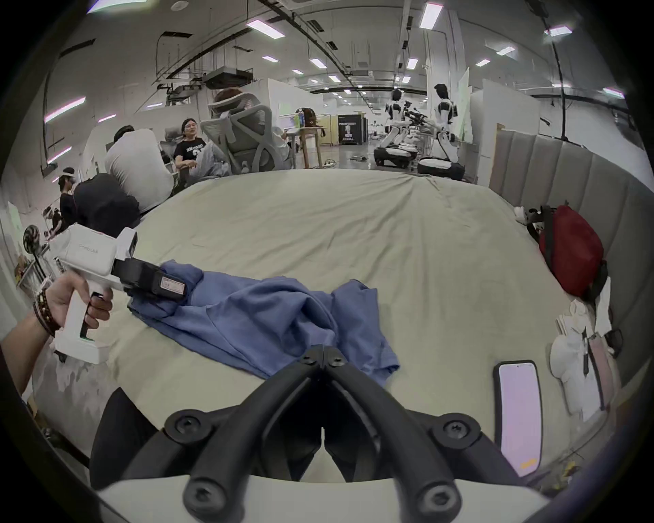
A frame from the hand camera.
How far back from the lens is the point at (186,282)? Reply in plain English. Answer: Seen from the camera, the point at (186,282) lies at a depth of 254 millimeters.
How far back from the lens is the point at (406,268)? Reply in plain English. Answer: Seen from the camera, the point at (406,268) lies at a depth of 310 millimeters.
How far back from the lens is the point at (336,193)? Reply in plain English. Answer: Seen from the camera, the point at (336,193) lies at a depth of 631 millimeters.
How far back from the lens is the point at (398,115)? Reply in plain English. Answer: Seen from the camera, the point at (398,115) lies at a depth of 2631 millimeters.
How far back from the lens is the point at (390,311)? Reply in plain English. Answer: Seen from the camera, the point at (390,311) lies at a depth of 247 millimeters.
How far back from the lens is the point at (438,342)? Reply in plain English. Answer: Seen from the camera, the point at (438,342) lies at a depth of 201 millimeters.
